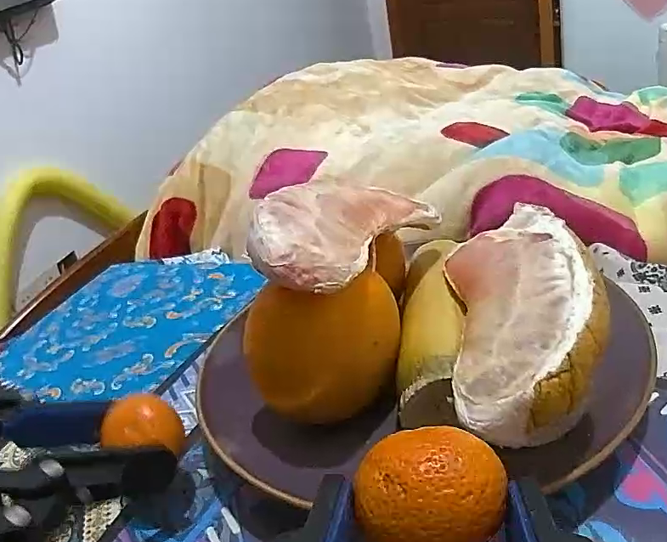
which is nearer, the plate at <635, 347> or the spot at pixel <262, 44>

plate at <635, 347>

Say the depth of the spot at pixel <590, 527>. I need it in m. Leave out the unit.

0.138

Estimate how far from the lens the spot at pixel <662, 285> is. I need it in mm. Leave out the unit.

228

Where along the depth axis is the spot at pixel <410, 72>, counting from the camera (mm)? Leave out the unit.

921

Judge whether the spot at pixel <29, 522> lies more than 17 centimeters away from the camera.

no

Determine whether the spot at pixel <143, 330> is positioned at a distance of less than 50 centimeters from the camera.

yes

